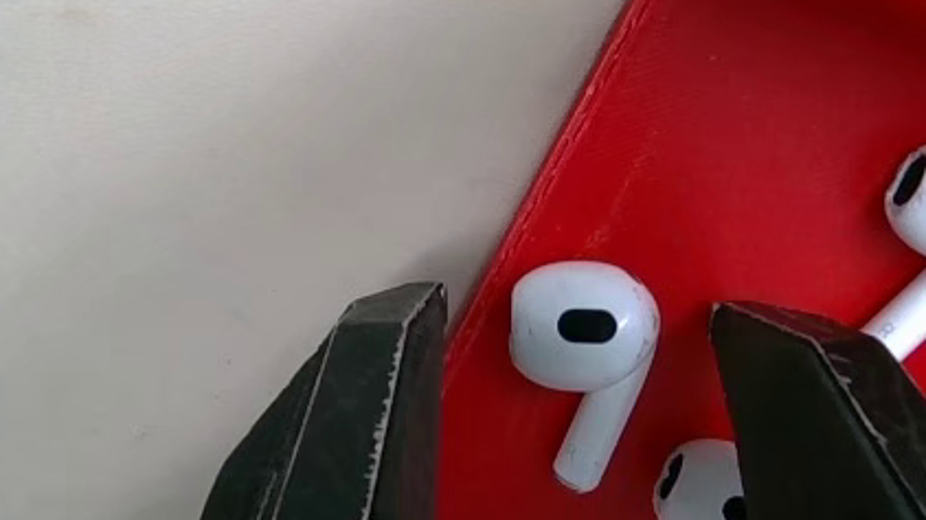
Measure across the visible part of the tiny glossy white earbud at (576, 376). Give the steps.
Physical span: about 1.4 cm
Endpoints: (527, 376), (644, 376)
Span in the image = 644 - 527 = 117 px
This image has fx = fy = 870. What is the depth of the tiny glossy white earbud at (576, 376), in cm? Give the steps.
Distance from the camera = focal length * physical span / span in the image = 870 * 1.4 / 117 = 10.4 cm
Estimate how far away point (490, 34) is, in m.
0.10
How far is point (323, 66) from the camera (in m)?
0.10
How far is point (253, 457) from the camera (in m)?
0.07
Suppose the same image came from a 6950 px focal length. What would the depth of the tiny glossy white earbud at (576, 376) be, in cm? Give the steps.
Distance from the camera = focal length * physical span / span in the image = 6950 * 1.4 / 117 = 83.2 cm
